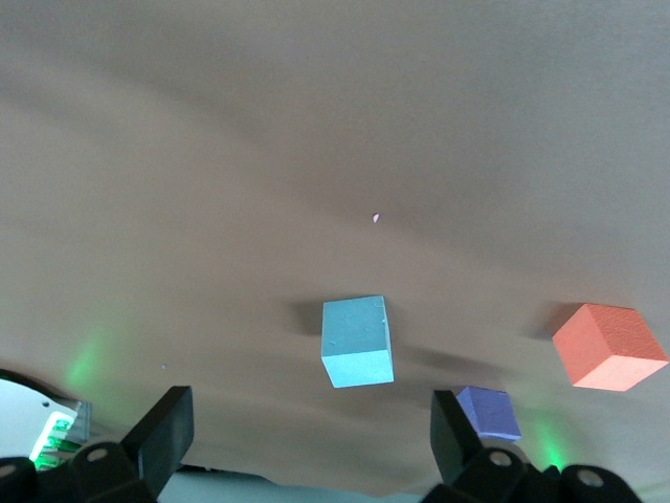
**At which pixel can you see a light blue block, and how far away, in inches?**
(357, 341), 14.2 inches

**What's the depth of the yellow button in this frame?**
Not in frame

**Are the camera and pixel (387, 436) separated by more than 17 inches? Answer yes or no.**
Yes

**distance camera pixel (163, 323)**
Approx. 16.6 inches

